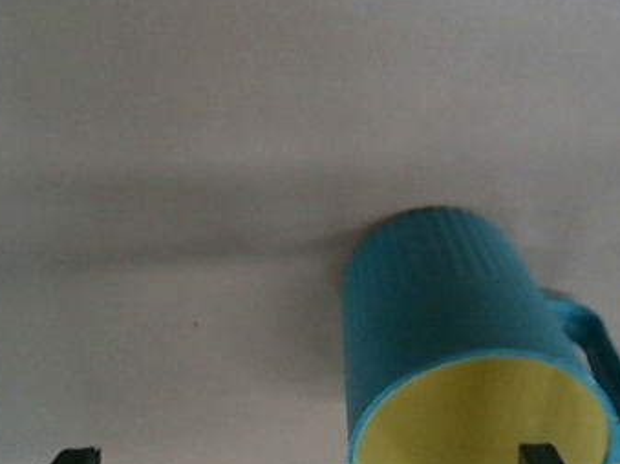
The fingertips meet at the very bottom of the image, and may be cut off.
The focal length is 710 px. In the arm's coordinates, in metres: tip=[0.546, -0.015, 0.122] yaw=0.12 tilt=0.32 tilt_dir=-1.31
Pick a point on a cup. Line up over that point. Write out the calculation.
Cup: pixel (465, 358)
Spot straight below the gripper: (310, 211)
Gap right in the picture ~ 0.043 m
Gap up in the picture ~ 0.000 m
Picture right, in the arm's axes = (cos(yaw), sin(yaw)) = (cos(0.12), sin(0.12)) = (0.993, 0.120)
Picture up, in the arm's axes = (-sin(yaw), cos(yaw)) = (-0.120, 0.993)
Move = gap right * picture right + gap up * picture up = 0.043 * (0.993, 0.120) + 0.000 * (-0.120, 0.993) = (0.043, 0.005) m
Target = tip + move = (0.546, -0.015) + (0.043, 0.005) = (0.589, -0.010) m
Length of the move = sqrt(0.043**2 + 0.005**2) = 0.043 m
Already lined up (within 0.02 m)? 0.043 >= 0.02, so no
